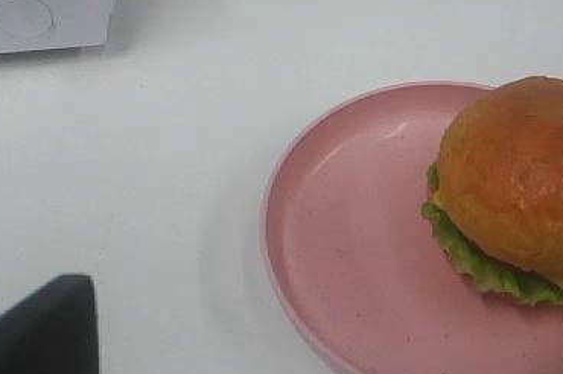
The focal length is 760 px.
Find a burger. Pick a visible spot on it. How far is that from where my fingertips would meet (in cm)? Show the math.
Where the fingertips would meet: at (344, 333), depth ≈ 12.0 cm
Burger: at (543, 180), depth ≈ 31.4 cm
Forward = object depth - fingertip depth = 31.4 - 12.0 = 19.4 cm
Right of the fingertips ≈ 8.3 cm
Down from the fingertips ≈ -1.3 cm
Distance = √(forward² + right² + down²) = √(19.4² + 8.3² + (-1.3)²) = 21.1 cm
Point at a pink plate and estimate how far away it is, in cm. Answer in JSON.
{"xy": [358, 268], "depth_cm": 38.5}
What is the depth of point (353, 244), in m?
0.394
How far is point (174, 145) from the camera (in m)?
0.449
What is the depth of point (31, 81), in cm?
48.9
